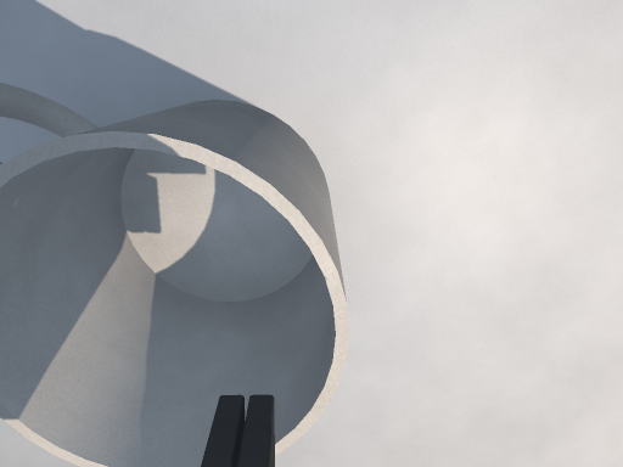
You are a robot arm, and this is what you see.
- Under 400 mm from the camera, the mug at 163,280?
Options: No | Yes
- Yes
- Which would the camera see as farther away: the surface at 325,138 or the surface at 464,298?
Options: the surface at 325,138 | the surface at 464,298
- the surface at 464,298
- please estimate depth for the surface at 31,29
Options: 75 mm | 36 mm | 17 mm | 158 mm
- 158 mm
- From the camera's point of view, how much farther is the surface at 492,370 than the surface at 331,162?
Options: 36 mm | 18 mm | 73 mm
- 36 mm
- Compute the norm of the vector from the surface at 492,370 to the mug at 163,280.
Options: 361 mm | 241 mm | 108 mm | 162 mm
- 162 mm
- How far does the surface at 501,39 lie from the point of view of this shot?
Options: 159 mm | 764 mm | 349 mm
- 159 mm
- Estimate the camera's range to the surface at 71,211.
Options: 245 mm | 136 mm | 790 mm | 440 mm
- 136 mm
